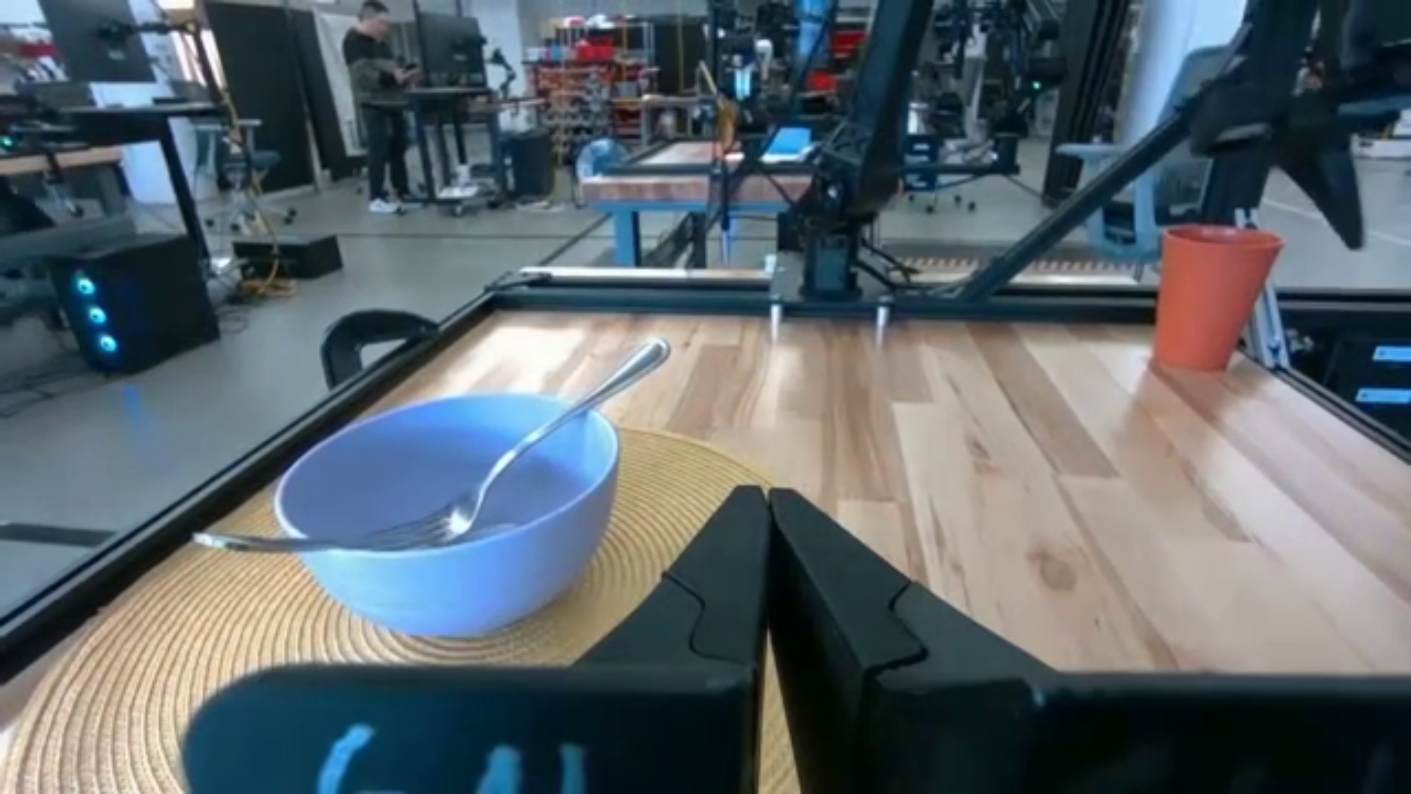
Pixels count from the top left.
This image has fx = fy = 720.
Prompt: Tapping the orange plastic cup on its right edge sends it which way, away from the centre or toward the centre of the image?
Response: toward the centre

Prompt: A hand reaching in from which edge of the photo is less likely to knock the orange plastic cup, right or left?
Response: left

